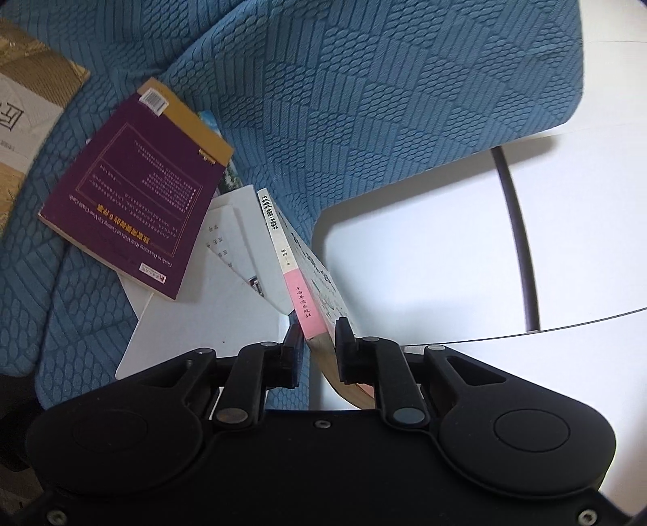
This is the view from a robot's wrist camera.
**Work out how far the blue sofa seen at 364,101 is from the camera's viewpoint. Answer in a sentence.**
The blue sofa seen at 364,101 sits 34.8 cm from the camera.

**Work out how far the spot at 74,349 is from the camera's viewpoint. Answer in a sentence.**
The spot at 74,349 sits 17.4 cm from the camera.

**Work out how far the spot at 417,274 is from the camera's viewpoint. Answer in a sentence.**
The spot at 417,274 sits 50.9 cm from the camera.

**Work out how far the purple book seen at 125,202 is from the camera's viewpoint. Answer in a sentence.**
The purple book seen at 125,202 sits 23.2 cm from the camera.

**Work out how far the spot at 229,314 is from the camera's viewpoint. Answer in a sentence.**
The spot at 229,314 sits 32.4 cm from the camera.

